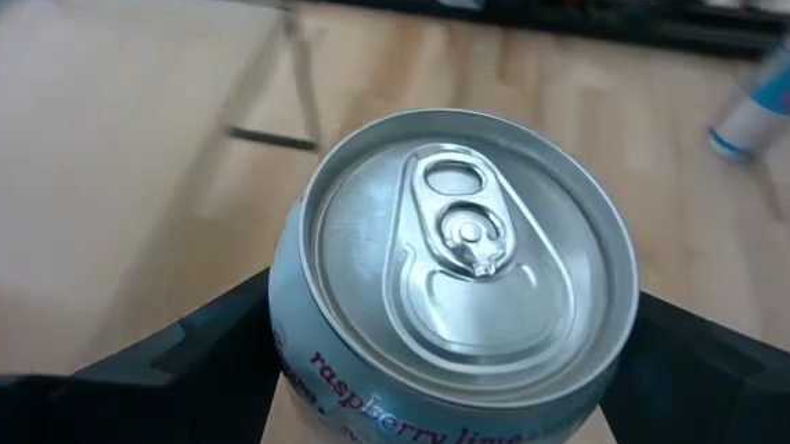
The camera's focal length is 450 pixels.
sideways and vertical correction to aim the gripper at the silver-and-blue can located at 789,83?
Right: 30.7 cm / up: 2.7 cm
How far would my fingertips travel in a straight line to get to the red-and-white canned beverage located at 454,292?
Around 3.5 cm
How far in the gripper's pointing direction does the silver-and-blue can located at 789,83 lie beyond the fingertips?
Around 27.0 cm
